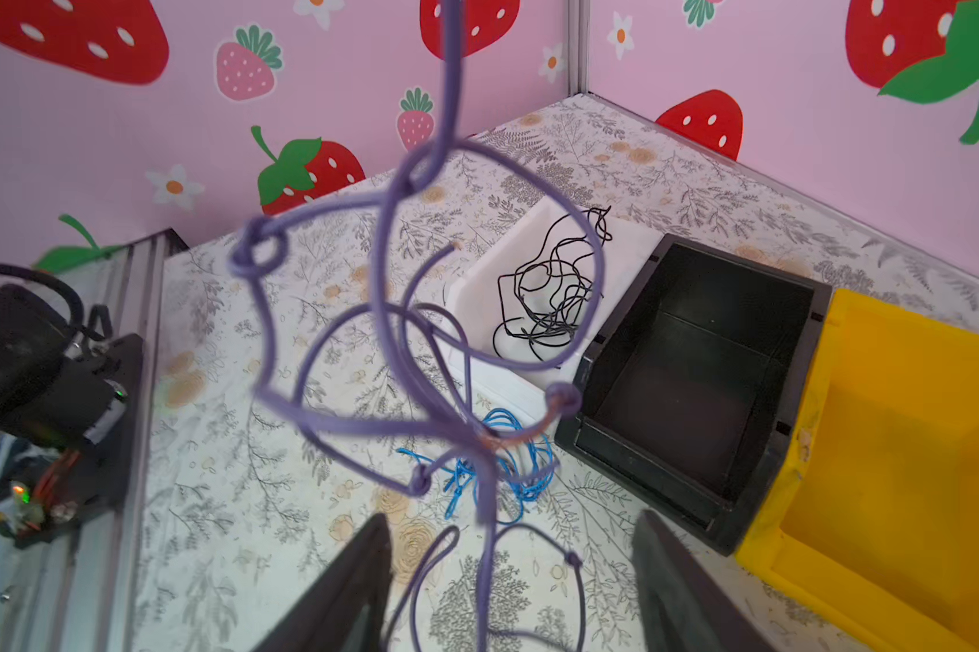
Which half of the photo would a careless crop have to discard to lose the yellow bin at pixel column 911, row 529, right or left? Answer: right
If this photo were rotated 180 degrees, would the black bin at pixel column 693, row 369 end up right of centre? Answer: no
